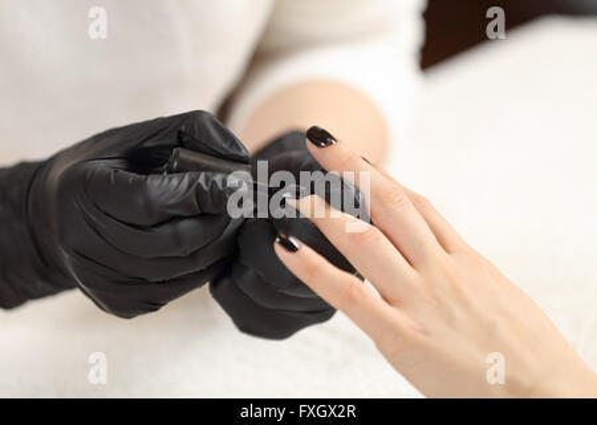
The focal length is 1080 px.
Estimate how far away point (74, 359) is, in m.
0.659
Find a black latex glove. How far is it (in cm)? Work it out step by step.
Pixel: (260, 264)
Opposite edges: (263, 336), (300, 132)
Size in pixels = √((300 - 263)² + (336 - 132)²) = 207 px
Real size ≈ 11.5 cm
Depth = focal length · real size / size in pixels = 1080 · 11.5 / 207 = 60.0 cm
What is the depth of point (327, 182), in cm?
58.1
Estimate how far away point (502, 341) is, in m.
0.520
